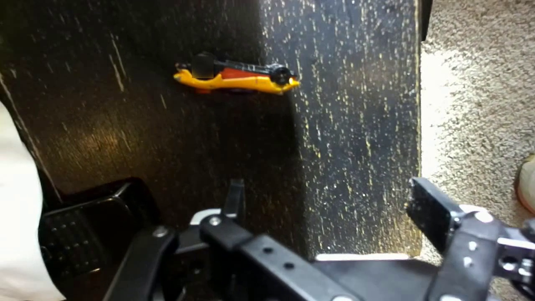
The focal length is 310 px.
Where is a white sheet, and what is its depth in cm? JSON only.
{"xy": [18, 209], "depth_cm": 21.1}
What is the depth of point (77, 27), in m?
0.18
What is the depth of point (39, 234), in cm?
20.5
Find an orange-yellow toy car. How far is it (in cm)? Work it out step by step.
Location: (238, 81)
Opposite edges: (176, 72), (294, 73)
Size in pixels = √((294 - 176)² + (73 - 72)²) = 118 px
Physical size ≈ 6.7 cm
Distance from the camera = focal length · physical size / size in pixels = 310 · 6.7 / 118 = 17.6 cm
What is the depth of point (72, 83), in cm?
19.4
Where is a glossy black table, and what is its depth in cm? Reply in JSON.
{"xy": [355, 125], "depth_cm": 22.0}
